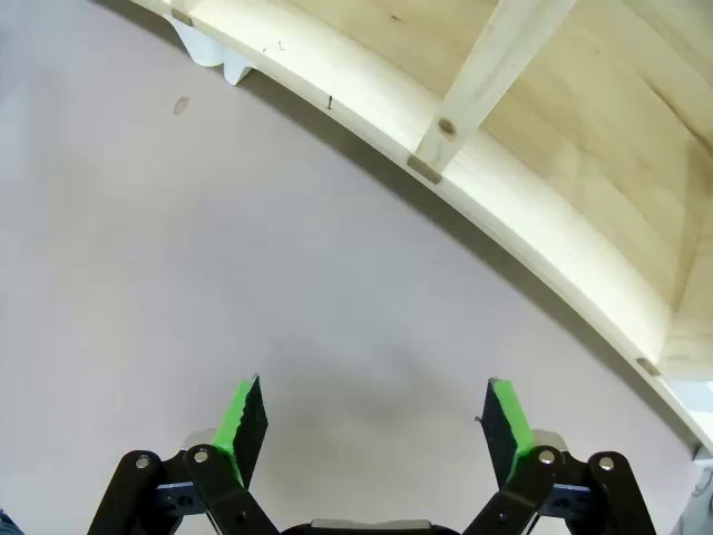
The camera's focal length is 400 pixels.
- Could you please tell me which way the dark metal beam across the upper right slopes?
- It is actually pale wood rather than dark metal, and it slopes down towards the right.
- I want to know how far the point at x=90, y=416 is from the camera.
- 22.1 centimeters
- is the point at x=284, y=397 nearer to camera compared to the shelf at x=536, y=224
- Nope
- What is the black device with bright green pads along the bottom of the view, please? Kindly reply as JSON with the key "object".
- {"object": "robot gripper"}
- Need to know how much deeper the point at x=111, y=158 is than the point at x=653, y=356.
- 5.0 centimeters
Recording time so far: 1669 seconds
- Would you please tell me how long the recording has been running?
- 1669 seconds
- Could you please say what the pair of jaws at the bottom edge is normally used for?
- They are normally used for grasping and holding objects.
